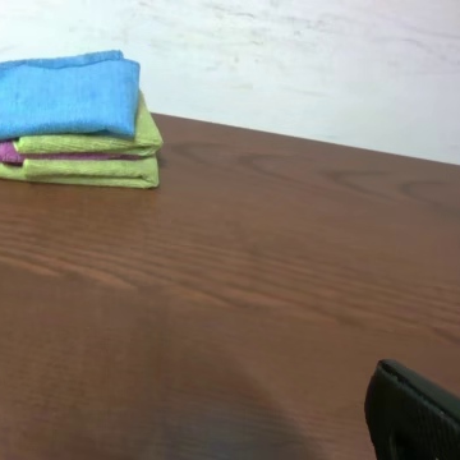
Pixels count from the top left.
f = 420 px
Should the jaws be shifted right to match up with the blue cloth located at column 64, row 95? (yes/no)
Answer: No.
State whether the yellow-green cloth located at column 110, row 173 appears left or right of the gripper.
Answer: Left.
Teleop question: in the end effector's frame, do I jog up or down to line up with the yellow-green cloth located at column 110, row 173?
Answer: Down.
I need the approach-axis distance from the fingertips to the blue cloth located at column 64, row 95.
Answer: 35.4 cm.
